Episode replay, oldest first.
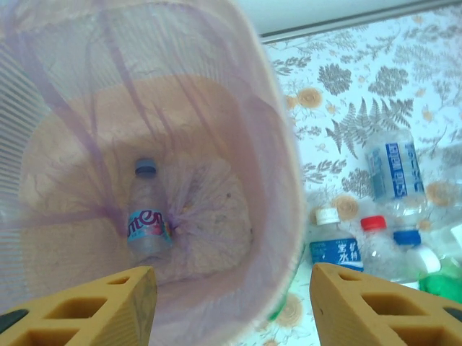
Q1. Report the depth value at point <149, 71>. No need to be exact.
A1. 11 inches.

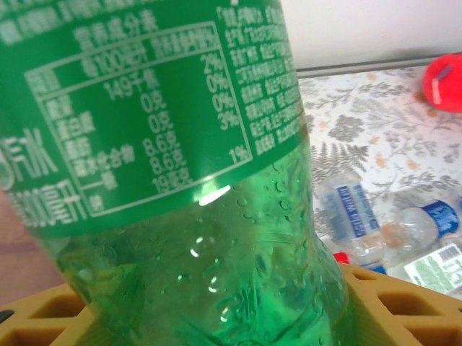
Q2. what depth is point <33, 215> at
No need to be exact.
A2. 2 inches.

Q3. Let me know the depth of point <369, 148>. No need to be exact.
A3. 20 inches.

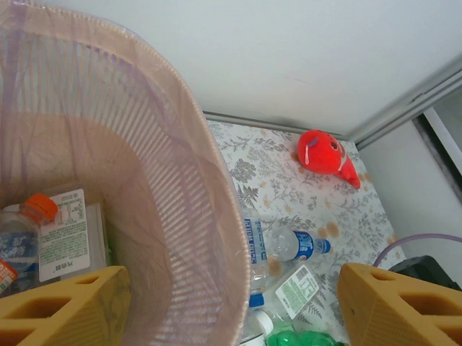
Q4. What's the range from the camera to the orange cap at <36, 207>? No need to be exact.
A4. 11 inches.

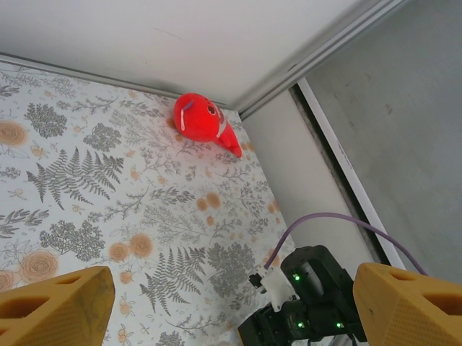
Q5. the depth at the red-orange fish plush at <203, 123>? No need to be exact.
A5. 24 inches.

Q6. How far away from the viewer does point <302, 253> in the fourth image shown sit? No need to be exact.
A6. 16 inches.

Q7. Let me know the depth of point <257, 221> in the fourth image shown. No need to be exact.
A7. 29 inches.

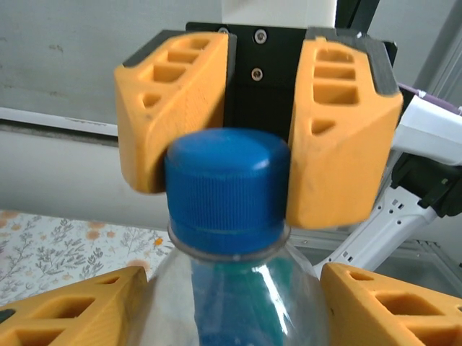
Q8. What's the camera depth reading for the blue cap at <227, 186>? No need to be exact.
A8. 2 inches.

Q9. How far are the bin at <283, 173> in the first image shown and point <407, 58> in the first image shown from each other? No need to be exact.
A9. 19 inches.

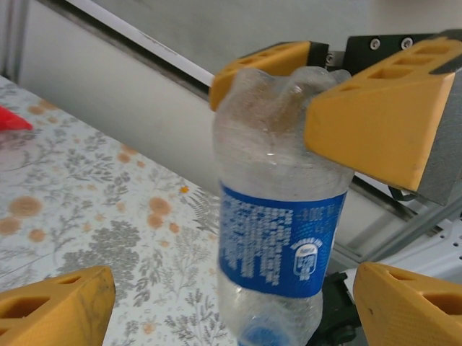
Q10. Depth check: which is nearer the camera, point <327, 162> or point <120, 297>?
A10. Point <327, 162>.

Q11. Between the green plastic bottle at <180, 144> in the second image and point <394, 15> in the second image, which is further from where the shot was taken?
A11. Point <394, 15> in the second image.

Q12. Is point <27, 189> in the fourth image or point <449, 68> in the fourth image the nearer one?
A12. Point <27, 189> in the fourth image.

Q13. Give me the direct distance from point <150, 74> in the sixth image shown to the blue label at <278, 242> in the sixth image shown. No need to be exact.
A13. 26 inches.

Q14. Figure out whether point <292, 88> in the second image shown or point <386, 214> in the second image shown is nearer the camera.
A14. Point <292, 88> in the second image shown.

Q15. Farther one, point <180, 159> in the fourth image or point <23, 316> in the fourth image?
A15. Point <180, 159> in the fourth image.

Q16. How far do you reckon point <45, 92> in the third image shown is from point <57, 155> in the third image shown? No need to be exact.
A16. 4 inches.

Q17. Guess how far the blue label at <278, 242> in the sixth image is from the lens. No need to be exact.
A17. 4 inches.

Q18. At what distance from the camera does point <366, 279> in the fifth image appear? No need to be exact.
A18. 3 inches.

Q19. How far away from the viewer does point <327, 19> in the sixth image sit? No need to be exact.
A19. 22 inches.

